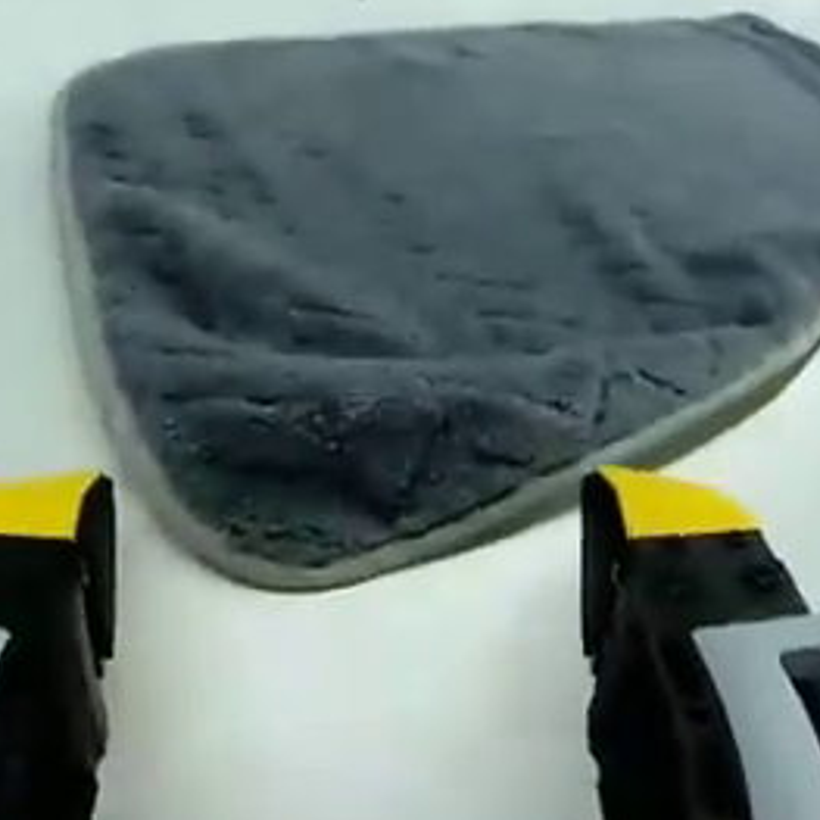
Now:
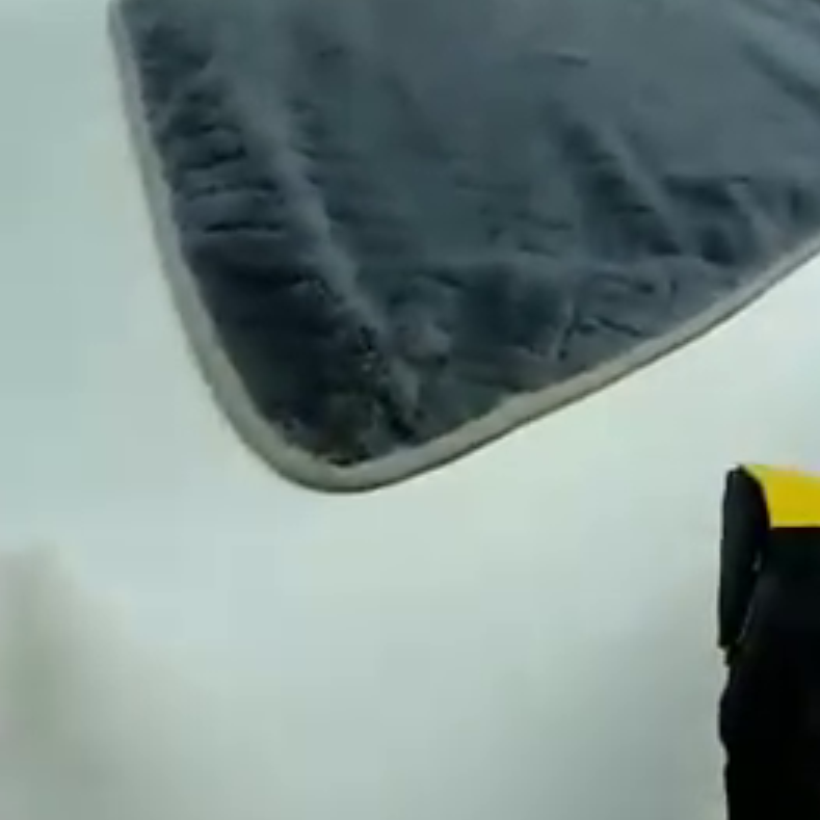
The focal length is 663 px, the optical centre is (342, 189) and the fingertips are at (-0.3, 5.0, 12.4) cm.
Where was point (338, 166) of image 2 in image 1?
[308, 265]
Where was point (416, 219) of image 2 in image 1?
[398, 315]
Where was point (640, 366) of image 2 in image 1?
[698, 435]
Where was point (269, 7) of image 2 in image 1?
[232, 100]
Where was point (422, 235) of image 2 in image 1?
[406, 331]
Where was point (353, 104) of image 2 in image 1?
[324, 198]
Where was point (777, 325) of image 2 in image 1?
out of view
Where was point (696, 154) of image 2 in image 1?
[709, 223]
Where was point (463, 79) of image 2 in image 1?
[447, 164]
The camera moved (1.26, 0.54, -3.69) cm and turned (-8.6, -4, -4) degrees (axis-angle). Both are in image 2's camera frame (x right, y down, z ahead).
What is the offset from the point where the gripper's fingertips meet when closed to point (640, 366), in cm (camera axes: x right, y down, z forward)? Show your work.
Same point in image 1: (698, 435)
Lens distortion: too large to triangulate
Estimated depth ≈ 17.6 cm
Right of the camera ≈ 8.8 cm
Down from the camera ≈ 5.2 cm
From the fingertips = (right, down, depth) - fingertips = (8.8, 5.2, 17.6) - (-0.3, 5.0, 12.4) = (9.1, 0.2, 5.2) cm
Between the fingers? no
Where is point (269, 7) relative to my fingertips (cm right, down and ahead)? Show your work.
Same point in image 1: (232, 100)
Lens distortion: too large to triangulate
Estimated depth ≈ 33.8 cm
Right of the camera ≈ -3.8 cm
Down from the camera ≈ -9.6 cm
From the fingertips = (right, down, depth) - fingertips = (-3.8, -9.6, 33.8) - (-0.3, 5.0, 12.4) = (-3.5, -14.6, 21.4) cm
Between the fingers? no
